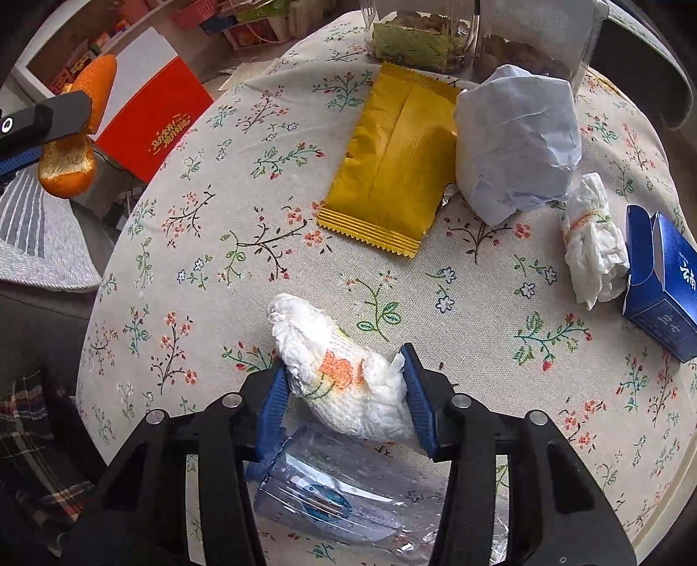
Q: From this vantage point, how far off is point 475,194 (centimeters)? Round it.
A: I'd say 11 centimeters.
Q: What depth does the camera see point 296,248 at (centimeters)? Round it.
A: Roughly 15 centimeters.
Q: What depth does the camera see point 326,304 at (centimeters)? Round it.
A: Roughly 14 centimeters.
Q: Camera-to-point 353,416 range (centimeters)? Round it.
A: The depth is 10 centimeters.
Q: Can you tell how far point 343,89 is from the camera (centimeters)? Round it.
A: Looks like 17 centimeters.
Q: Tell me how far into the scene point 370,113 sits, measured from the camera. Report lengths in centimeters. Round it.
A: Roughly 14 centimeters.
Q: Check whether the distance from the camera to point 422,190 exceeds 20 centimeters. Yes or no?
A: no
